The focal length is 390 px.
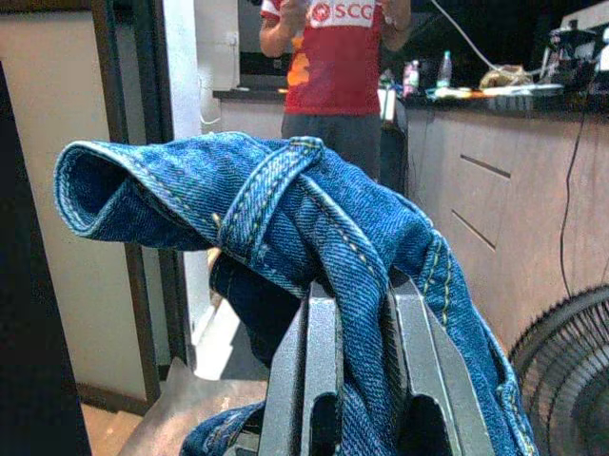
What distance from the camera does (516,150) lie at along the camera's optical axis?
113.7 cm

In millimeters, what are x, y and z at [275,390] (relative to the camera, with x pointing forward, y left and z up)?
(71, 6, -30)

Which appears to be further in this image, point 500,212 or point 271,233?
point 500,212

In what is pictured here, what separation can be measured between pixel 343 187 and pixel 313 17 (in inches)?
47.20

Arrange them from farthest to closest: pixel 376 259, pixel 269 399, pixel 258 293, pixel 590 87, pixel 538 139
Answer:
pixel 538 139
pixel 590 87
pixel 258 293
pixel 376 259
pixel 269 399

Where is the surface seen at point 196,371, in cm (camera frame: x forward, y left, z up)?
(109.1, 31.3, -40.9)

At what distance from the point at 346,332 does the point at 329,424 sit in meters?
0.020

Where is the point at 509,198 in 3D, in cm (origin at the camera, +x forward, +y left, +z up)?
(117.2, -60.7, 8.5)

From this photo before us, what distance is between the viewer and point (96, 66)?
0.723m

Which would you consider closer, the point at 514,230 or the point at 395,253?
the point at 395,253

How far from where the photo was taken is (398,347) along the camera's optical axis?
7.7cm

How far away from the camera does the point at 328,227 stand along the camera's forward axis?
96 millimetres

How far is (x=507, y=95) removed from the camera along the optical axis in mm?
1165

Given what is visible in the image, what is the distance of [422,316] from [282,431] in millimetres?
38

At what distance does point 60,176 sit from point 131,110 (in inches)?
33.00

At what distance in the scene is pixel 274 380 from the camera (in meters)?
0.073

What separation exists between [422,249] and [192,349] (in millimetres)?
1079

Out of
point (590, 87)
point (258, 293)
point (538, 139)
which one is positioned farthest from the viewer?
point (538, 139)

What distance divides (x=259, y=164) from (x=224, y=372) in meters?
1.101

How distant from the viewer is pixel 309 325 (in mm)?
80

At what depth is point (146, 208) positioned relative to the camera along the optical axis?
0.106 meters

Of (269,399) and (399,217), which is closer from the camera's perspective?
(269,399)

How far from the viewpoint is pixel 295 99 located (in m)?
1.245
